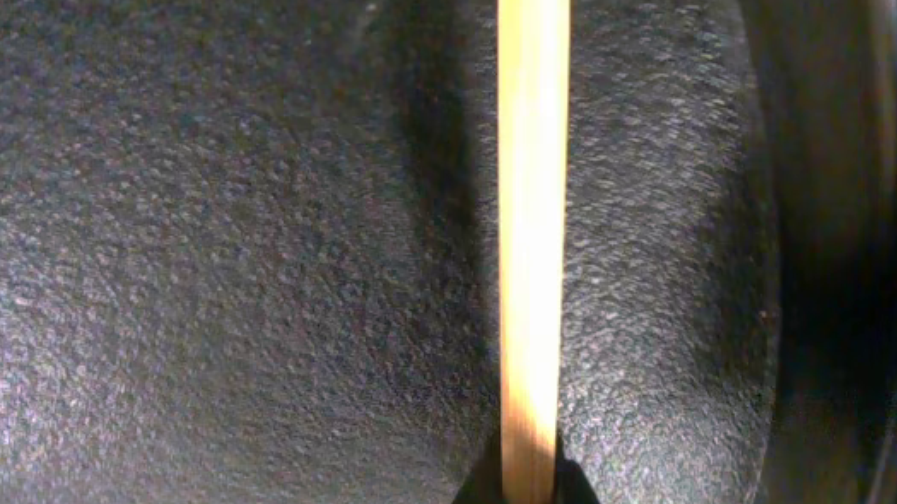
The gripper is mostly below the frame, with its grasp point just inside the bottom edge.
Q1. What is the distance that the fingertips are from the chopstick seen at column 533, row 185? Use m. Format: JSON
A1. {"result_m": 0.05}

